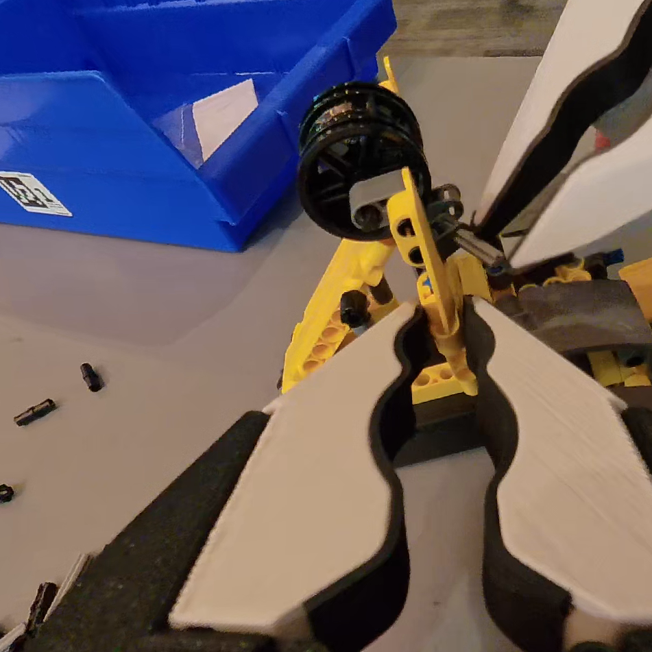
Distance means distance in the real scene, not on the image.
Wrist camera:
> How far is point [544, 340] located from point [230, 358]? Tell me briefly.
Approximately 165 mm.
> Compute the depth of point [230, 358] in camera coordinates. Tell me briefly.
Close to 266 mm.
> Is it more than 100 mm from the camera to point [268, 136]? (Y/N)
Y
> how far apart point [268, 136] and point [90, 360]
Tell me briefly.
Roughly 139 mm.
